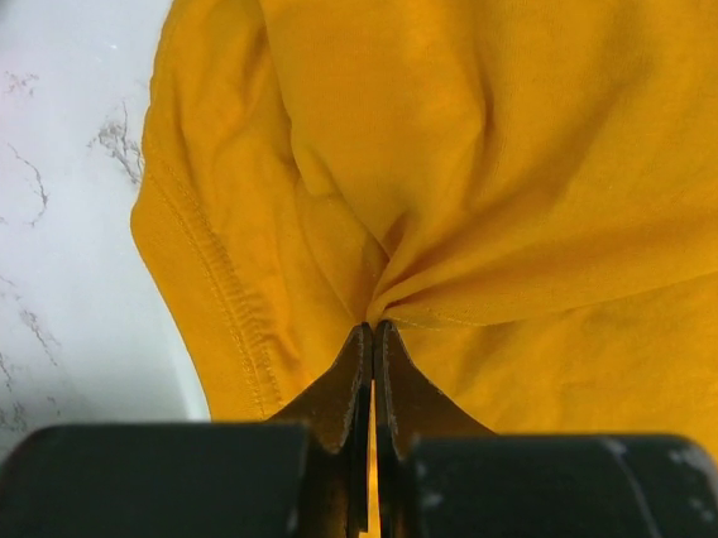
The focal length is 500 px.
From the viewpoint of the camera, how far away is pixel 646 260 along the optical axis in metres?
0.140

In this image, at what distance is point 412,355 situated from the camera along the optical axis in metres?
0.167

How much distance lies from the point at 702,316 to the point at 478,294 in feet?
0.229

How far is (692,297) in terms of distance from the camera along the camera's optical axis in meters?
0.147

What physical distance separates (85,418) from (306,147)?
0.489ft

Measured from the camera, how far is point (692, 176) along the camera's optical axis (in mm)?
136

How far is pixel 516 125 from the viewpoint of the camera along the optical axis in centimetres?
14.4

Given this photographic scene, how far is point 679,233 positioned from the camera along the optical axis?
13.8cm

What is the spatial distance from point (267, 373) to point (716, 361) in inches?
5.77

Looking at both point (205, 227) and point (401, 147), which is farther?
point (205, 227)

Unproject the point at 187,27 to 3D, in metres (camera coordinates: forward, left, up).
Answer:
(0.158, 0.054, 0.076)

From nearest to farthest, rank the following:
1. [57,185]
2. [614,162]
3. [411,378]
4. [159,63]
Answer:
[411,378]
[614,162]
[159,63]
[57,185]

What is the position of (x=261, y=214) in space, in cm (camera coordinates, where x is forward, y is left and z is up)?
(16.8, 3.3, 1.8)

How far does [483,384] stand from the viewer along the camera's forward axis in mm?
163

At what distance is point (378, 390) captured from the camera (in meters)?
0.093

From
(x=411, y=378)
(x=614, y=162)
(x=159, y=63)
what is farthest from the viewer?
(x=159, y=63)

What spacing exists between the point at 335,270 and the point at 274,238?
0.079 ft

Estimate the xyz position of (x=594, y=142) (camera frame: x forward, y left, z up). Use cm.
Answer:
(13.9, -6.8, 3.6)

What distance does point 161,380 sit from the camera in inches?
7.70

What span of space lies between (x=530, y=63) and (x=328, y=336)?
106 mm

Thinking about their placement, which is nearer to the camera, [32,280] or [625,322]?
[625,322]

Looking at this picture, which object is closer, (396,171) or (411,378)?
(411,378)
